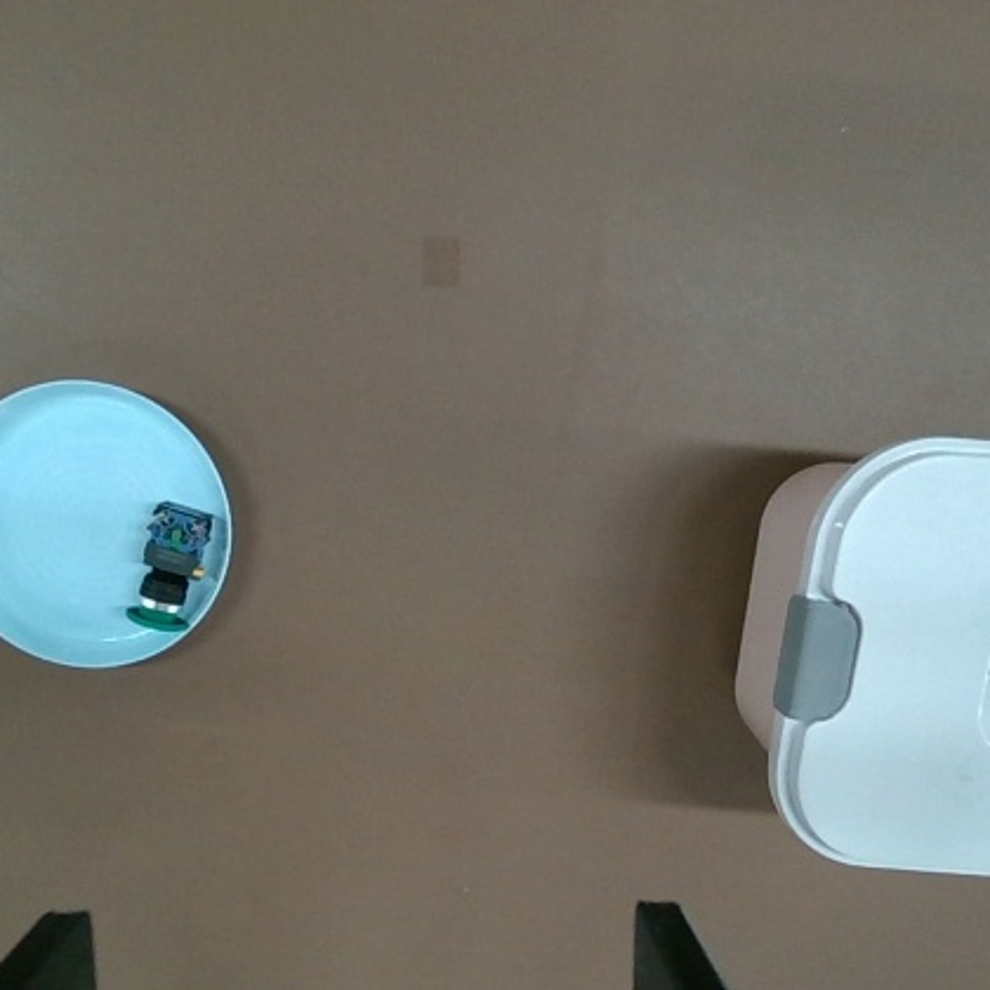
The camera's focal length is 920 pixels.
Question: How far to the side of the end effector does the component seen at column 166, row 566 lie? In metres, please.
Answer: 0.156 left

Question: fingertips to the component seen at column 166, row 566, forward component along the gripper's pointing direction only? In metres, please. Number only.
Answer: 0.418

